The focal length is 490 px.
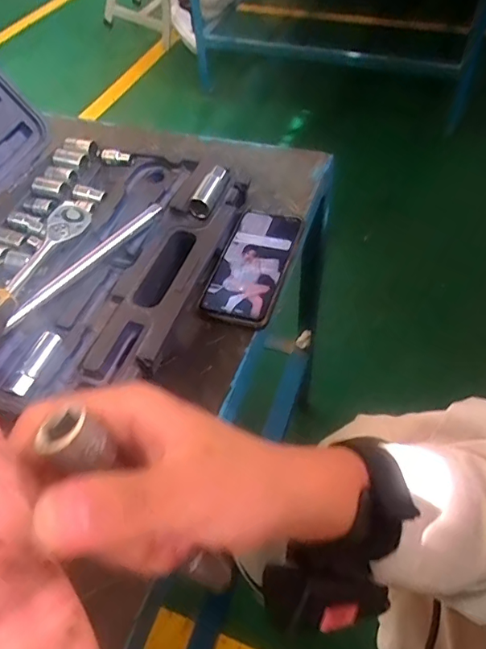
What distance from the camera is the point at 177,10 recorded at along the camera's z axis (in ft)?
5.777

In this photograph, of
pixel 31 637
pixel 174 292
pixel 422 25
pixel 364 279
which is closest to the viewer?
pixel 31 637

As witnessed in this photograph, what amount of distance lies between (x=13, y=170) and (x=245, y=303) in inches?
13.29

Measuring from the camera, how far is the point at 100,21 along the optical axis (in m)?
1.910

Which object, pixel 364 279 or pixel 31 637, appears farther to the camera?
pixel 364 279

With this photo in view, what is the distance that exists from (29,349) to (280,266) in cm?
26.1

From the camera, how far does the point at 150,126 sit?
184.5cm

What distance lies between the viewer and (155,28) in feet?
6.108

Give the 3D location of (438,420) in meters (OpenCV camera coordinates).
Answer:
(0.126, 0.062, 0.316)

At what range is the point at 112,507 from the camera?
0.163 metres

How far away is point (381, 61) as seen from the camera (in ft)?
4.772

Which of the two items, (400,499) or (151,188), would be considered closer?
(400,499)

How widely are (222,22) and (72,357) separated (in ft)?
5.828

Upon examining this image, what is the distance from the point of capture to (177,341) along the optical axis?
483 mm

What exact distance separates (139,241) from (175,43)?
5.509 feet

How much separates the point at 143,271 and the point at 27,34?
2.212m

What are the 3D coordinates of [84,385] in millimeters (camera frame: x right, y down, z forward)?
(-143, 55, 444)

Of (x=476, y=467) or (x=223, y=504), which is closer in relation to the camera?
(x=223, y=504)

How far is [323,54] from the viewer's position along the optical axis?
4.713 ft

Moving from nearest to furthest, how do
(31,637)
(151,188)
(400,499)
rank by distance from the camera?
1. (31,637)
2. (400,499)
3. (151,188)

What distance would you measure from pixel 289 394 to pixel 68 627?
87.2 centimetres

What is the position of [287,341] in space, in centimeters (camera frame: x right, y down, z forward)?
(8.8, 3.2, 96.7)

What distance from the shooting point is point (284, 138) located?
1.820 meters
